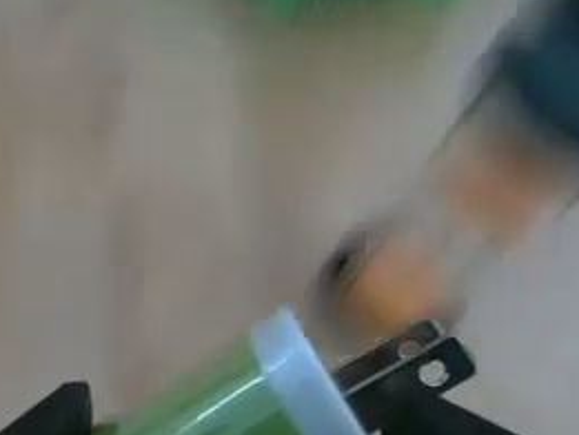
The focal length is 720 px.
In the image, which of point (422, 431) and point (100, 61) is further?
point (100, 61)

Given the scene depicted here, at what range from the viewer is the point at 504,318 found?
25.9 centimetres

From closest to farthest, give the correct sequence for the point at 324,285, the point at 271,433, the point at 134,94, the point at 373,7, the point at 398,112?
the point at 271,433
the point at 324,285
the point at 134,94
the point at 398,112
the point at 373,7

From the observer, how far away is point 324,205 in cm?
25.9

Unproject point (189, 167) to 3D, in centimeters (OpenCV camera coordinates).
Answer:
(-3.5, -1.7, 24.7)

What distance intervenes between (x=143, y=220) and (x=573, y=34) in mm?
127

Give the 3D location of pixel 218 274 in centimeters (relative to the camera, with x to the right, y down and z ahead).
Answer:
(-2.3, 1.8, 22.5)

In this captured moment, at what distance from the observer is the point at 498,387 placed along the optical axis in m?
0.240

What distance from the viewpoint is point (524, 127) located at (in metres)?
0.180

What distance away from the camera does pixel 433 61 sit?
33.5 cm

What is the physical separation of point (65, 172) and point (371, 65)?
0.482 feet

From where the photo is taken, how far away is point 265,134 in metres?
0.270

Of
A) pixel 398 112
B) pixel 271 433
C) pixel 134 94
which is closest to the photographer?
pixel 271 433

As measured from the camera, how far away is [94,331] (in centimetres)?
19.7

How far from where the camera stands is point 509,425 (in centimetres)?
23.3

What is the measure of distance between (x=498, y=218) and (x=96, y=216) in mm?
116

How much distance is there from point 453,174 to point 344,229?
58mm

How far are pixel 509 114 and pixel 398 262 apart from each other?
0.065 meters

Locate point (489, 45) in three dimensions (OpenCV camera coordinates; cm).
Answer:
(8.9, -7.8, 35.7)

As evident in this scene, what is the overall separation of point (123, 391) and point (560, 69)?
131mm

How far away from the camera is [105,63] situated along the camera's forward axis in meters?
0.262

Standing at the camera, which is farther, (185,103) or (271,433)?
(185,103)

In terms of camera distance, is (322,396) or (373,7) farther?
(373,7)
